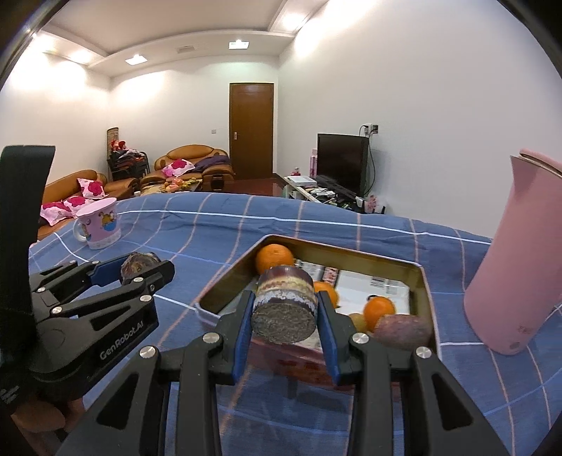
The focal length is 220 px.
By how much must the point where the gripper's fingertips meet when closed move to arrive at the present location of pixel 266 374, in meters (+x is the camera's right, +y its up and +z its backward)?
(-0.015, -0.074, -0.025)

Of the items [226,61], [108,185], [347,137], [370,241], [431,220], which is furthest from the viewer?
[226,61]

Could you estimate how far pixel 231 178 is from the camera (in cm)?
322.2

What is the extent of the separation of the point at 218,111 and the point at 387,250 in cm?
442.2

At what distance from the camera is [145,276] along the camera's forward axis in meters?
0.128

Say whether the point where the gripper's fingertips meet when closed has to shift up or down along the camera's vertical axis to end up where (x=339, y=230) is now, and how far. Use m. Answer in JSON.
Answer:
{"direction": "up", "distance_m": 0.052}

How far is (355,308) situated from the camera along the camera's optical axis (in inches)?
8.69

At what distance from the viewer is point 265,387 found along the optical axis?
0.469ft

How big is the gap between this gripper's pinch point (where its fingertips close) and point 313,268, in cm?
15.2

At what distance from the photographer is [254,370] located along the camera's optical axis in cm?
15.7

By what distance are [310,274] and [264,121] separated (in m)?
4.436

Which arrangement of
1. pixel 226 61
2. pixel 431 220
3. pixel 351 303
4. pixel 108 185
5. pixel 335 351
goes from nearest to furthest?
pixel 335 351
pixel 351 303
pixel 431 220
pixel 108 185
pixel 226 61

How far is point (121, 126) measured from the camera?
2.988 metres

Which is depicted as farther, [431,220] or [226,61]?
[226,61]

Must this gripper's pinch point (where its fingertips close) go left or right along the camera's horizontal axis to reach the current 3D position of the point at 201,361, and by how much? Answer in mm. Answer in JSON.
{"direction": "left", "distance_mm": 29}

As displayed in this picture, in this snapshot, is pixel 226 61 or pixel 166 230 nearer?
pixel 166 230

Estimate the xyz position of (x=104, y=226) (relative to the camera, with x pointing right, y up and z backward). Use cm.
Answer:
(-35.0, 3.0, -31.4)

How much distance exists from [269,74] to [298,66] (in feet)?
4.237

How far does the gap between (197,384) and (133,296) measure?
0.263 feet

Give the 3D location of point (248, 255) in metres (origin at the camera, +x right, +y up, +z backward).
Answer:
(-0.039, -0.016, -0.239)

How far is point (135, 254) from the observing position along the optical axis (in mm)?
151

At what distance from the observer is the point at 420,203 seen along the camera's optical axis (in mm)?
1086

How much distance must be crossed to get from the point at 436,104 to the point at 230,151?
12.772 feet

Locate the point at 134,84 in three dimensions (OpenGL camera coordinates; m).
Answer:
(-3.016, 3.182, -2.676)

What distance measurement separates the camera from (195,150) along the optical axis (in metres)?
3.470

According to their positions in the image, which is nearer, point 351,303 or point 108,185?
point 351,303

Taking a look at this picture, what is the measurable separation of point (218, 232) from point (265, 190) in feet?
11.237
